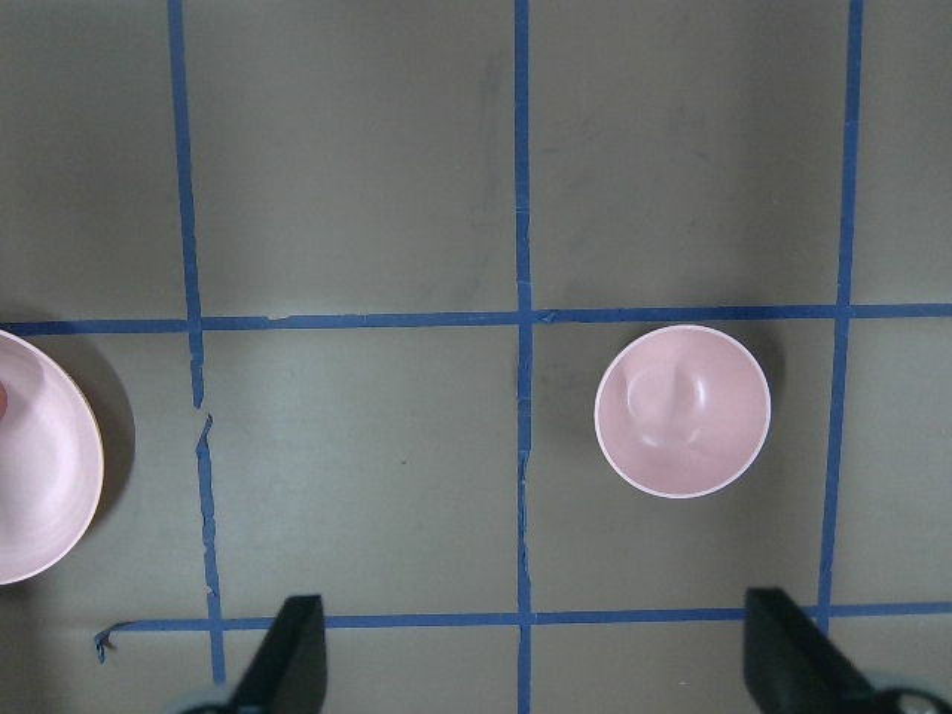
[INFO] the small deep pink bowl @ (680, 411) offset from gripper (L/R): right: 5 in
